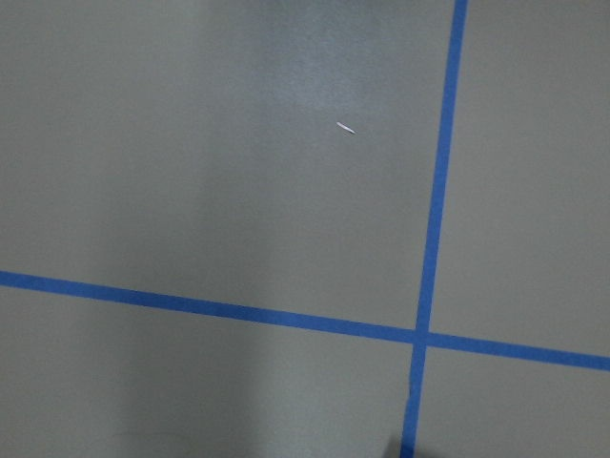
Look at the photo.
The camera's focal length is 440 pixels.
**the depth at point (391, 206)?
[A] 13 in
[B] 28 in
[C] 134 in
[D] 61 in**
A

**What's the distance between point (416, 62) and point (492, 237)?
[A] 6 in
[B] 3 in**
A

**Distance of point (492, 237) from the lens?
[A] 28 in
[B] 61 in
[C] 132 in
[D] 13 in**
D

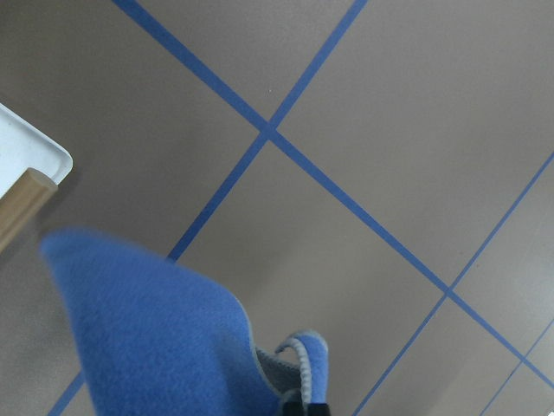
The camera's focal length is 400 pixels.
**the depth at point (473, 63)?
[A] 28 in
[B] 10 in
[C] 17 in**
C

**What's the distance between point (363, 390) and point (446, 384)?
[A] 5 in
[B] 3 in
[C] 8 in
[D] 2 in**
C

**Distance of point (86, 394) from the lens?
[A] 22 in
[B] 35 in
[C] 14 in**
C

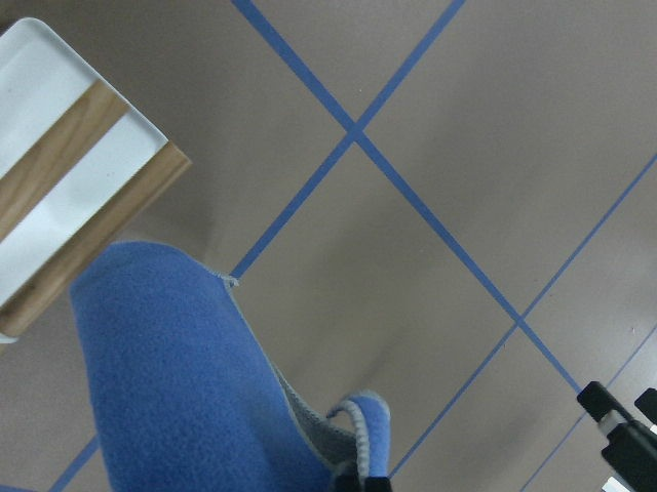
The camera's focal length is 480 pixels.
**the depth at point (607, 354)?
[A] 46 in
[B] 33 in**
B

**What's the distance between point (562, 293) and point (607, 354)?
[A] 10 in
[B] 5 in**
A

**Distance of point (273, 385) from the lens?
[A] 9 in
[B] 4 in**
A

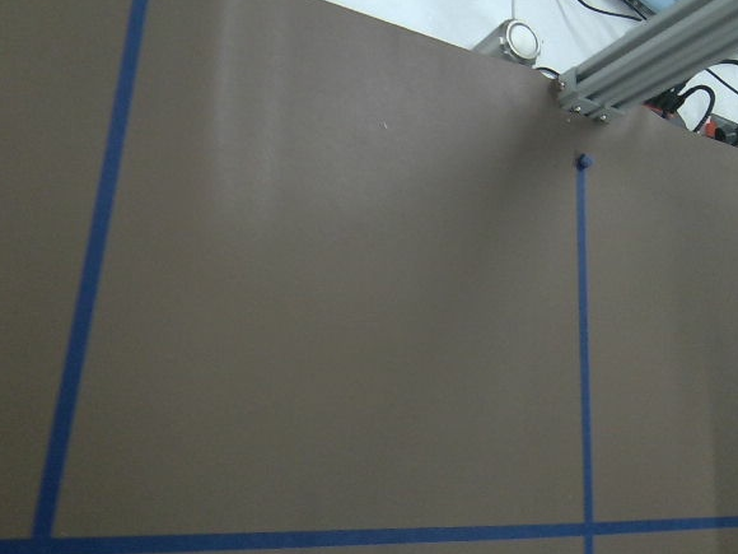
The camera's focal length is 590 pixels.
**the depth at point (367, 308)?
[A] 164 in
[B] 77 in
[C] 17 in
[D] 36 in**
C

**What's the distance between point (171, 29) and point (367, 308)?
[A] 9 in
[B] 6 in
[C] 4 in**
A

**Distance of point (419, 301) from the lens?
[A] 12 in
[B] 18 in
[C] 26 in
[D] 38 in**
B

